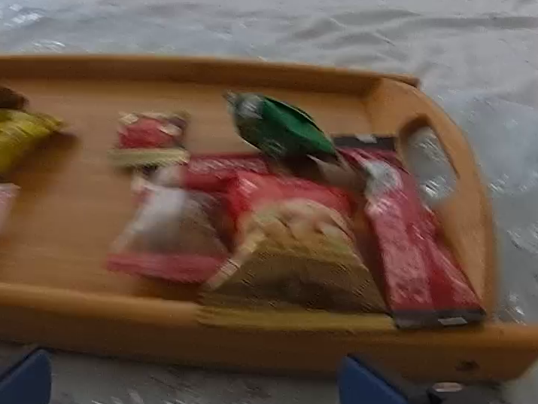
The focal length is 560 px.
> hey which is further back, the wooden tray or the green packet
the green packet
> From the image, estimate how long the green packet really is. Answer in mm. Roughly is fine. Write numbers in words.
fifty-seven millimetres
